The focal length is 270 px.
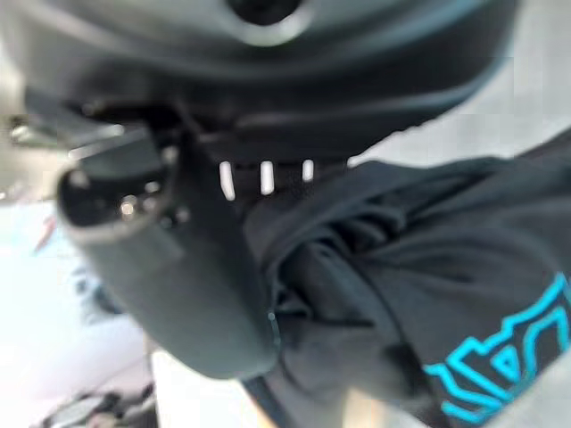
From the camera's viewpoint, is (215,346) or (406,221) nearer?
(215,346)

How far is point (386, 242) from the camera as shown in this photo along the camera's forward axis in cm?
11.1

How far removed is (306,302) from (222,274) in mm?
51

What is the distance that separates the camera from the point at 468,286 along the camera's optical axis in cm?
12.1

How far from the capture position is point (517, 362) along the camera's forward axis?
12.4cm

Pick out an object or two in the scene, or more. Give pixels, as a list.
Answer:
- black garment (419, 294)

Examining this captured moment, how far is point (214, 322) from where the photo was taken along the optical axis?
0.079 m

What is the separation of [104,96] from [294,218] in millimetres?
77

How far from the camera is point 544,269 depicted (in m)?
0.130

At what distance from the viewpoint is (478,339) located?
124 mm

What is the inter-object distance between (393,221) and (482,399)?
0.094 m

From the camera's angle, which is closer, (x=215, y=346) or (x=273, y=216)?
(x=215, y=346)

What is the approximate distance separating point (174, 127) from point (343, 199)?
0.250 ft

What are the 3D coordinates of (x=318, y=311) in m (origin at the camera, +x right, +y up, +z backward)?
(0.014, -0.035, -0.107)

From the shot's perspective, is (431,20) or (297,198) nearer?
(431,20)

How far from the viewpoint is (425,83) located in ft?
0.198

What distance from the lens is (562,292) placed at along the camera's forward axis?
0.127 m

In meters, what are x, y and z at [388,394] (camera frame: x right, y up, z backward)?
(0.038, -0.063, -0.099)
